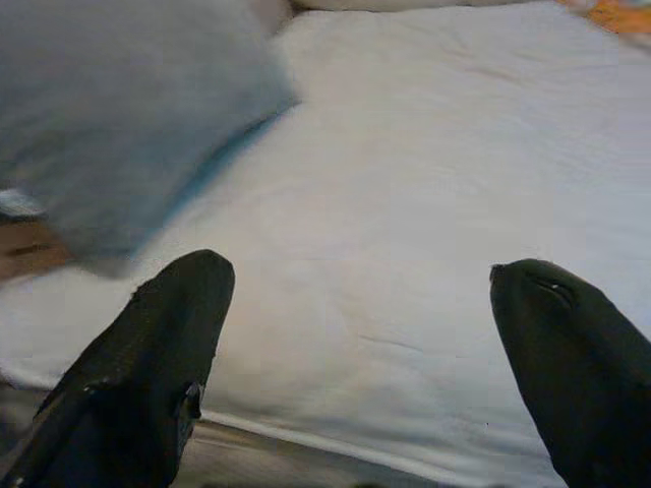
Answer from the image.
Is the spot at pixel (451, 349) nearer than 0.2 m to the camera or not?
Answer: No
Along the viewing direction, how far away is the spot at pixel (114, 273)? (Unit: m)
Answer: 0.351 m
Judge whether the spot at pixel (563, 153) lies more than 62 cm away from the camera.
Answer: No
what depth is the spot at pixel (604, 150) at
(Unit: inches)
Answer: 18.5 in
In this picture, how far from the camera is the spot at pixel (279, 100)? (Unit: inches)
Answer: 20.9 in
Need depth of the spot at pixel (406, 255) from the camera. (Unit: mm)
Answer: 357 mm
